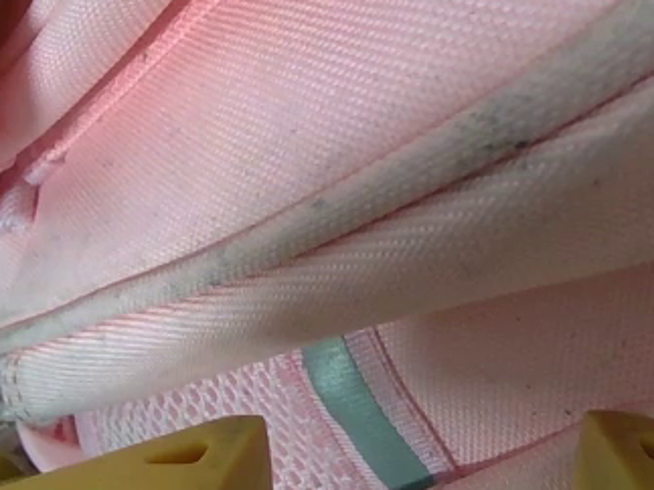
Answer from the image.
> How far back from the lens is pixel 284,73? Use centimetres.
about 8cm
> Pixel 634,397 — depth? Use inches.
about 3in
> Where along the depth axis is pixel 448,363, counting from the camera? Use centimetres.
about 10cm
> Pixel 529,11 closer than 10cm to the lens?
yes
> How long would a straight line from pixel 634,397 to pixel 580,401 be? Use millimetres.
about 7mm
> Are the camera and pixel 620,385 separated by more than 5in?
no
